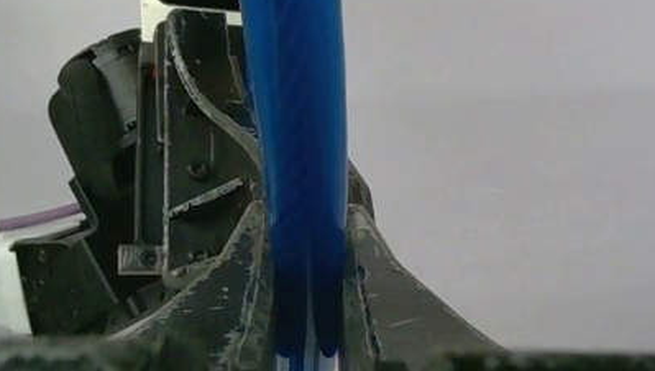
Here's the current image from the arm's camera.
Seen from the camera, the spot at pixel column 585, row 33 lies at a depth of 31.1 inches.
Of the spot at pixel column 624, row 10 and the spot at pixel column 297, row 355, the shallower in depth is the spot at pixel column 297, row 355.
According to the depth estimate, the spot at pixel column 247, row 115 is 8.6 inches from the camera.
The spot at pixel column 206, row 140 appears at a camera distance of 9.5 inches.
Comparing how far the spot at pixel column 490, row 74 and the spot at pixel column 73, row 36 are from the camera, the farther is the spot at pixel column 490, row 74.
